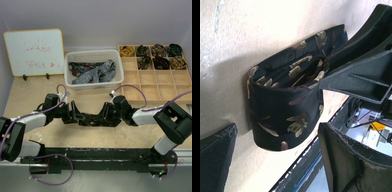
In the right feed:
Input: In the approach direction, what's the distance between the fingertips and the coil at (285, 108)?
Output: 0.3 inches
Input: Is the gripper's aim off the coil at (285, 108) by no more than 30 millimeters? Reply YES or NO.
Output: YES
